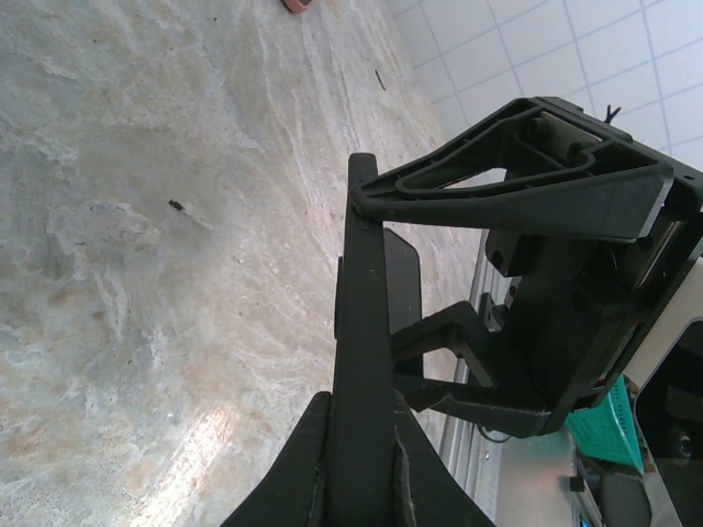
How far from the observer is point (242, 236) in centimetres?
27.1

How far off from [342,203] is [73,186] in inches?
8.63

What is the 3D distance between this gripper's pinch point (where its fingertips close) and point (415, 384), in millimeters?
77

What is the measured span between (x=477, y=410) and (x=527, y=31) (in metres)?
0.63

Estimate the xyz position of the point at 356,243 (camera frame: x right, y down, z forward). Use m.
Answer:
(0.002, -0.006, 0.111)

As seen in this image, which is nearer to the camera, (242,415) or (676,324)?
(676,324)

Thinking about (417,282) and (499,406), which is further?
(417,282)

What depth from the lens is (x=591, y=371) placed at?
154 millimetres

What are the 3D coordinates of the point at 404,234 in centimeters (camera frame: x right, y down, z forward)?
(5.9, -3.4, 46.6)

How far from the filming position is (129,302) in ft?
0.66

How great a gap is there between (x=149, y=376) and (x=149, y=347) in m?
0.01

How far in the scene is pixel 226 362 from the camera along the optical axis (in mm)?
240

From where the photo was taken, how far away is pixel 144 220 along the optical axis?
0.716 ft

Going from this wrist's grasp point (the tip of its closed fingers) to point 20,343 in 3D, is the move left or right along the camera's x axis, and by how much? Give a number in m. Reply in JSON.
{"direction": "left", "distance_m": 0.128}

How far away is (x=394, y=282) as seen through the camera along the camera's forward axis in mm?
400

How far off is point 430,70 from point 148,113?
0.55m

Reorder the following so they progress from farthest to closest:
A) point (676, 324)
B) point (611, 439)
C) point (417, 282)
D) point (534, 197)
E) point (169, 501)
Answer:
1. point (611, 439)
2. point (417, 282)
3. point (169, 501)
4. point (676, 324)
5. point (534, 197)

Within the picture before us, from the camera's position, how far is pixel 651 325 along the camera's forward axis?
0.15 m

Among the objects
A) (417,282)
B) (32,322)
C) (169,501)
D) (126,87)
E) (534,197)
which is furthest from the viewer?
(417,282)

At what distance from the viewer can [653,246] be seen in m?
0.13

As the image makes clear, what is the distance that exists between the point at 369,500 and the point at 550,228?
0.278ft

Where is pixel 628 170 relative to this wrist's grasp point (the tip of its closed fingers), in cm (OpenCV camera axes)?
(7.0, -5.7, 1.3)

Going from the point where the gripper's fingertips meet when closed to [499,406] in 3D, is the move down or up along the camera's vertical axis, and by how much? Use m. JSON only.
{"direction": "down", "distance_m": 0.021}

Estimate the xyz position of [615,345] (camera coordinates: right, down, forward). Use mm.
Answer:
(92, 28, 149)

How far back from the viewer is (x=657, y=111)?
24.52 inches

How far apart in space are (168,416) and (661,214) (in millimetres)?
216
